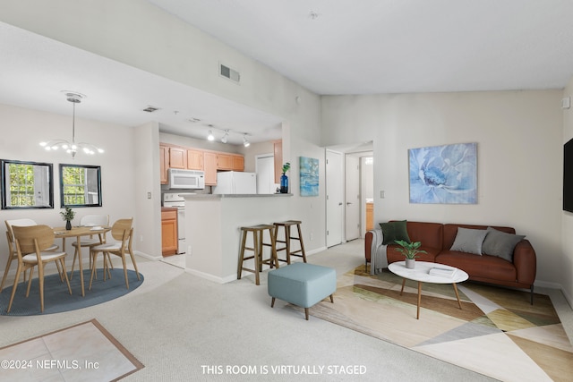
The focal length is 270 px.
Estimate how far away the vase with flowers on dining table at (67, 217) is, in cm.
369.9
